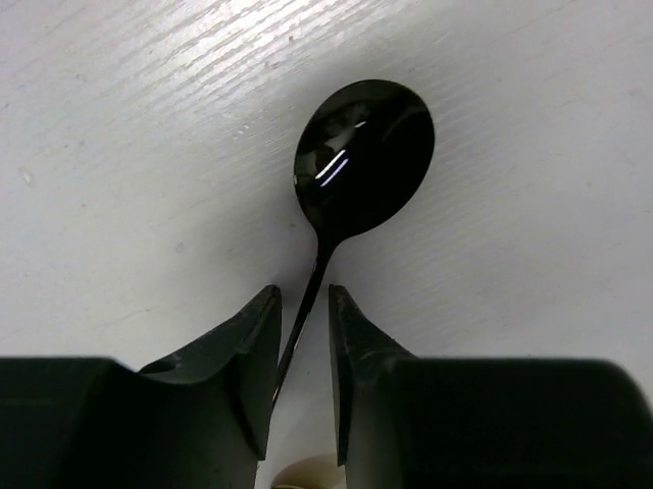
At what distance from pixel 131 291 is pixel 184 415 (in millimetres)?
112

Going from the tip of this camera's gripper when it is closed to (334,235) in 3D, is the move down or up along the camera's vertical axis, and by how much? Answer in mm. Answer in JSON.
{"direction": "up", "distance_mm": 21}

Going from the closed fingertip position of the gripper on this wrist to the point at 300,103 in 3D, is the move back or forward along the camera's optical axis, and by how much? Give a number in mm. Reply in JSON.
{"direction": "back", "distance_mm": 26}

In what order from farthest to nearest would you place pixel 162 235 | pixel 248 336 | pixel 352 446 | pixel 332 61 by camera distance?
pixel 162 235 > pixel 332 61 > pixel 248 336 > pixel 352 446

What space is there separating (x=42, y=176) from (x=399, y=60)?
0.121 m

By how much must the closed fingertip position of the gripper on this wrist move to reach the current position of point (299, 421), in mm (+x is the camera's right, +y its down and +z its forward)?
(-3, 60, 28)

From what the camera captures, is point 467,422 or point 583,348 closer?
point 467,422

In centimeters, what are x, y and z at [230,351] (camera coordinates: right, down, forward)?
(-1.9, 2.2, 8.4)

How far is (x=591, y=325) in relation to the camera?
6.20 inches

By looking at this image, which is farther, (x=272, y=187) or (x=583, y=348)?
(x=583, y=348)

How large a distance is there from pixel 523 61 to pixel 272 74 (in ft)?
0.247

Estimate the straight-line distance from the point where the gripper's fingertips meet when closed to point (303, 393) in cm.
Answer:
5.0

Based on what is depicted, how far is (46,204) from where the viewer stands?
13.6cm

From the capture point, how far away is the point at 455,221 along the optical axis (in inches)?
5.49

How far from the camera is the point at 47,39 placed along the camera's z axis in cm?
11.6

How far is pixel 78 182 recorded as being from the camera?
133 mm

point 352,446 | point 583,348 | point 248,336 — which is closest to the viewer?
point 352,446

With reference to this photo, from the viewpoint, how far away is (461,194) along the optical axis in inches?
5.33

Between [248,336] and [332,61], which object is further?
[332,61]

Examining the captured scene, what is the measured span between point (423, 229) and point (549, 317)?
65mm

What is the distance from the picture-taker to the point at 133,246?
5.61 inches

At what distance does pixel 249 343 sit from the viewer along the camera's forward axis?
90 mm

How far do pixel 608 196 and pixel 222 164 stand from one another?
131mm

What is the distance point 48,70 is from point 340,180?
94 millimetres

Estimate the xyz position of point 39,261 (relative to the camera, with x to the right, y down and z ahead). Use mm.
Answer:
(-102, 5, 145)

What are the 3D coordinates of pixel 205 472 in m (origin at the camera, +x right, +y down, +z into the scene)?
(-0.019, 0.038, 0.067)

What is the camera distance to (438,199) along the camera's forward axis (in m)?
0.136
